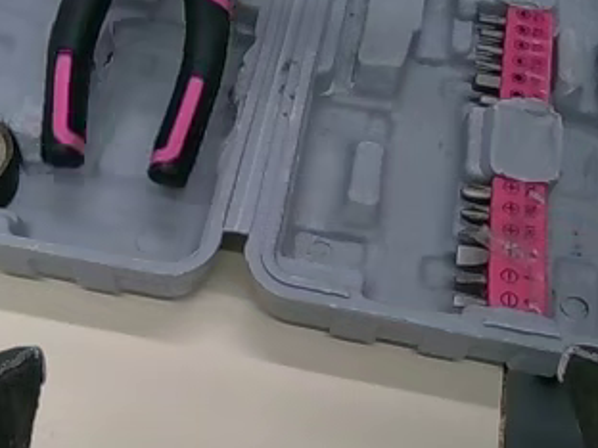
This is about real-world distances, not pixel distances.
The vector from point (572, 385) to point (315, 16) has a length of 190 millimeters.
In this image, the depth of point (257, 313) is roughly 222 millimeters.
From the viewpoint of this photo, point (572, 385) is 101 millimeters away.
From the lens, point (315, 16) is about 265 millimeters away.
Out of point (445, 397) and point (16, 83), the one further from the camera is point (16, 83).
In this image, the depth of point (355, 119) is roughly 256 millimeters.
In camera coordinates, point (336, 37) has a depth of 264 millimeters.
